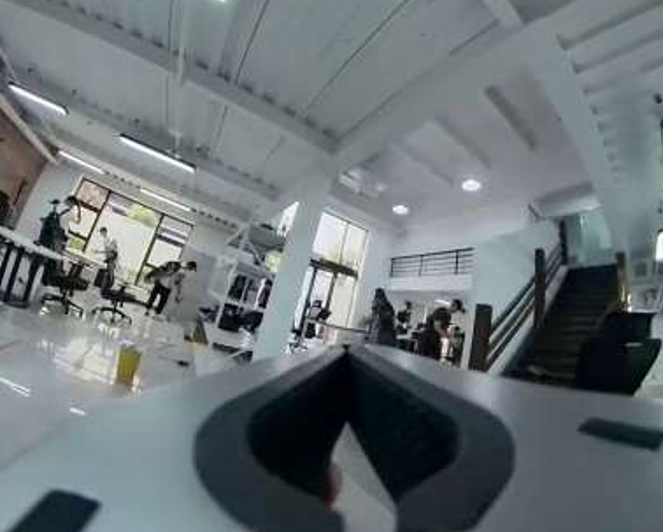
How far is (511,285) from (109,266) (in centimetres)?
617.6

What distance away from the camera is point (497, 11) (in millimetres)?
792

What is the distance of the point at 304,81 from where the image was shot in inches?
73.51

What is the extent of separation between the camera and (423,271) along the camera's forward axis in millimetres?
6251

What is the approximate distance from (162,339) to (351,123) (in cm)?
410.5

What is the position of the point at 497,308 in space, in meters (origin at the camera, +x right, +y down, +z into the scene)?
(2.079, 0.598, 3.039)

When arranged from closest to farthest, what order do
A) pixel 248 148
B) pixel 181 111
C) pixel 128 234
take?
pixel 181 111 → pixel 248 148 → pixel 128 234

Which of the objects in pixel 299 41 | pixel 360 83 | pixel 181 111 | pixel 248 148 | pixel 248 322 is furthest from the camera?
pixel 248 322

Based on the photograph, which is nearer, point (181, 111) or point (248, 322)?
point (181, 111)

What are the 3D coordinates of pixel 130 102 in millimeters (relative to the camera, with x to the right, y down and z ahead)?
(-2544, -1887, 2457)

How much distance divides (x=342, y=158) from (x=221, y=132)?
1603 mm

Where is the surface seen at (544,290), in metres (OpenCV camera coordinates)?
(3.560, 0.550, 3.744)

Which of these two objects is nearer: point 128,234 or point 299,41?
point 299,41

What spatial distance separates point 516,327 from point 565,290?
7.657 ft

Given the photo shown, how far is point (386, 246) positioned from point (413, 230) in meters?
0.83

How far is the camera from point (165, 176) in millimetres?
4300

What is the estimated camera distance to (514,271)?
343.1 cm

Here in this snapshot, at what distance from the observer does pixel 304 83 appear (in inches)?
74.31

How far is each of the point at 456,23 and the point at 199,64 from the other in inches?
84.81

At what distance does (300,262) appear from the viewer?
9.108 ft

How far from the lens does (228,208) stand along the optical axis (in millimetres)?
4893

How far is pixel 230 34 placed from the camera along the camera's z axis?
1.49 metres

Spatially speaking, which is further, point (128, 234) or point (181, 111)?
point (128, 234)
